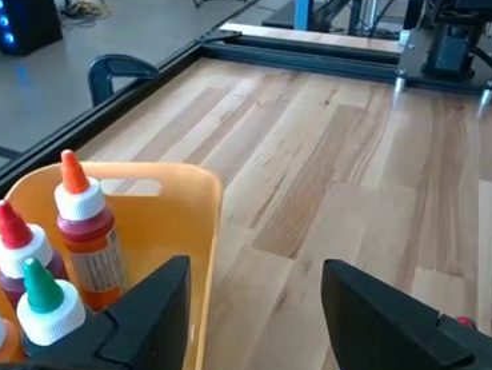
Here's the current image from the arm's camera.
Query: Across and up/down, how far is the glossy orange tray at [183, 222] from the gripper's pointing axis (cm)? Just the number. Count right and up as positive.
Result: (-4.4, -7.0)
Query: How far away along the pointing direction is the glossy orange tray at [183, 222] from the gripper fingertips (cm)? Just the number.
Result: 21.4
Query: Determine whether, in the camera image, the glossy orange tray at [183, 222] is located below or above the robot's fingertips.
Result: above
